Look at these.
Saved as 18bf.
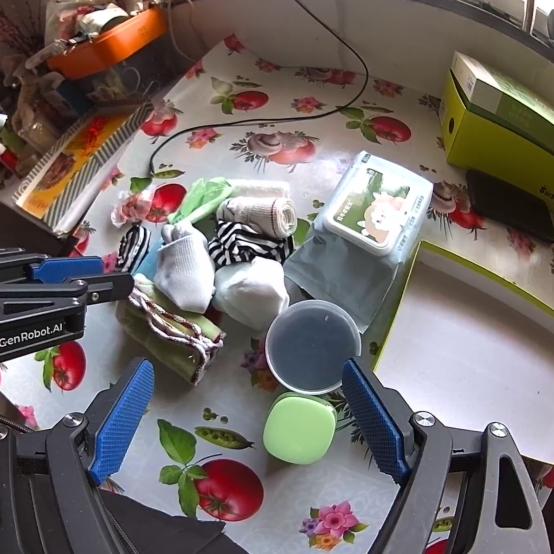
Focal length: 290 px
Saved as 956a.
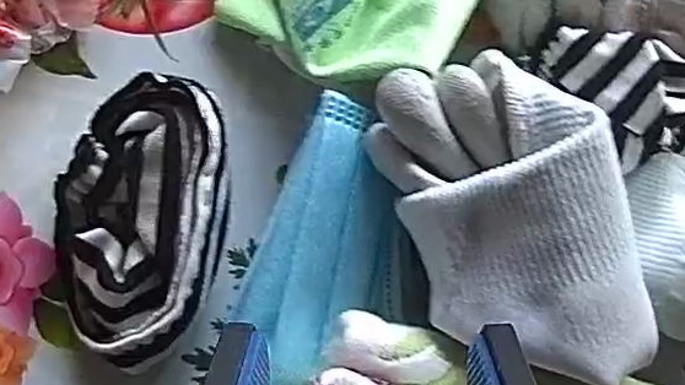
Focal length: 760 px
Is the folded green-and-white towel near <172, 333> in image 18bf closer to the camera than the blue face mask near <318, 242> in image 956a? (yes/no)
No.
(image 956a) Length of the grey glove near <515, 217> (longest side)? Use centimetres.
7.5
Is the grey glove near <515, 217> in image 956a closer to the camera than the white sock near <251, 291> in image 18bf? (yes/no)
Yes.
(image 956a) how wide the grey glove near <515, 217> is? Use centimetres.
5.2
